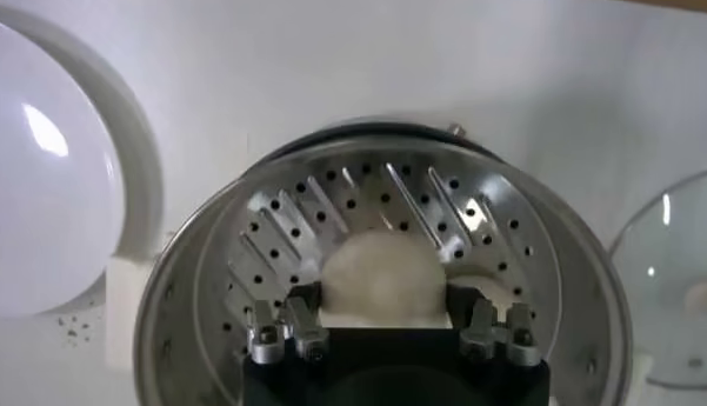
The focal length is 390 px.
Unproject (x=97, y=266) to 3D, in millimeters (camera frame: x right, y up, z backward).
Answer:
(-281, -70, -427)

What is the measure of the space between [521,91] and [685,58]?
16.8cm

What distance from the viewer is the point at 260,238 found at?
285 millimetres

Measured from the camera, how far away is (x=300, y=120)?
402mm

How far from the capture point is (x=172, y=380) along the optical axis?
265 mm

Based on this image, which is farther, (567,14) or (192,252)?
(567,14)

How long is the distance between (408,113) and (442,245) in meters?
0.170

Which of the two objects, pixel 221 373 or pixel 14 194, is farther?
pixel 14 194

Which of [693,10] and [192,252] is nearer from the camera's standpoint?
[192,252]

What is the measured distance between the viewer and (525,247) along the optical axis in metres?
0.281

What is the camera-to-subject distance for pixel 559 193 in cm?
41.8

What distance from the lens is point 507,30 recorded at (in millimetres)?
375

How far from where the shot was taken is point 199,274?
11.27 inches

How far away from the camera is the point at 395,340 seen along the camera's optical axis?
16.0cm

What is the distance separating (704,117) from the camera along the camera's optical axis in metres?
0.393

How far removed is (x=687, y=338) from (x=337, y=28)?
537mm

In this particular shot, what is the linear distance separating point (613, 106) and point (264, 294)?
39.3 centimetres

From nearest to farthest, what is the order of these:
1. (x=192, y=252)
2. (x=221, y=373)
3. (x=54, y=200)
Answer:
(x=192, y=252)
(x=221, y=373)
(x=54, y=200)

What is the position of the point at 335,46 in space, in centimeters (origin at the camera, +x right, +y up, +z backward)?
(-1.7, 15.5, -38.2)

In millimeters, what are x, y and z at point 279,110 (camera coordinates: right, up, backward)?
(-76, 96, -399)

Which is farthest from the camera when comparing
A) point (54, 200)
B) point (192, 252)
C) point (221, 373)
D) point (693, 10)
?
point (54, 200)

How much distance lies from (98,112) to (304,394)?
371mm

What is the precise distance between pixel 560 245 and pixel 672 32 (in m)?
0.286
